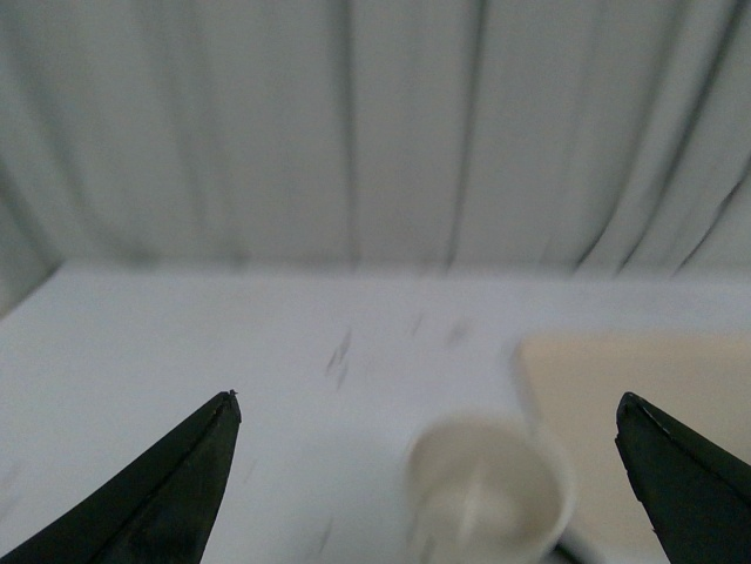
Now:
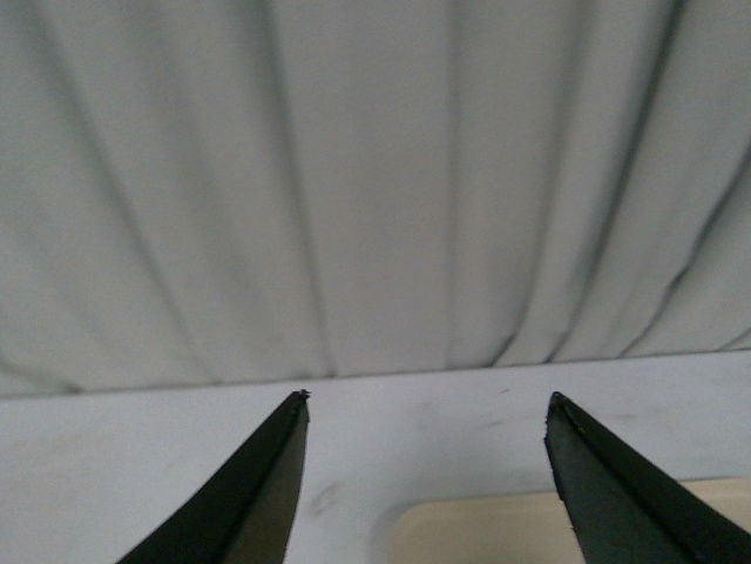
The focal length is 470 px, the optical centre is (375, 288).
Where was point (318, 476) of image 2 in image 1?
[451, 319]
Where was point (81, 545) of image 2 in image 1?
[281, 344]
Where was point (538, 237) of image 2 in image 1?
[636, 146]
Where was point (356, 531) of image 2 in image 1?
[487, 350]
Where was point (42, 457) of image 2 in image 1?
[232, 296]
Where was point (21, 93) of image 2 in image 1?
out of view
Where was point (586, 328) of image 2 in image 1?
[657, 232]
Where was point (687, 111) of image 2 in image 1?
out of view
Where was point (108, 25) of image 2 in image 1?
out of view
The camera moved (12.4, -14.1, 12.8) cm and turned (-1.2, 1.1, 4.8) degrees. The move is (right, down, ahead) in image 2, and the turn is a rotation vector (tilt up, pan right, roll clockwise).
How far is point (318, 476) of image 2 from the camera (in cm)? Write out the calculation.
Match in image 1: (451, 319)
Lens distortion: small
With the camera's turn undone = (451, 319) rotated by (1.2, -1.1, -4.8) degrees = (444, 303)
Parallax in y = 303 - 476 = -173 px
Pixels from centre = 303 - 288 = 15 px
Depth = (focal length * move down - pixels from centre * move ahead) / parallax = (470 * (-14.1) - 15 * 12.8) / (-173) = (-6627 - 192) / (-173) = -6819 / (-173) = 39.4 cm
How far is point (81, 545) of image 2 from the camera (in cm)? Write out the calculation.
Match in image 1: (281, 344)
Lens distortion: small
With the camera's turn undone = (281, 344) rotated by (1.2, -1.1, -4.8) degrees = (276, 342)
Parallax in y = 342 - 545 = -203 px
Pixels from centre = 342 - 288 = 54 px
Depth = (focal length * move down - pixels from centre * move ahead) / parallax = (470 * (-14.1) - 54 * 12.8) / (-203) = (-6627 - 691.2) / (-203) = -7318.2 / (-203) = 36.1 cm
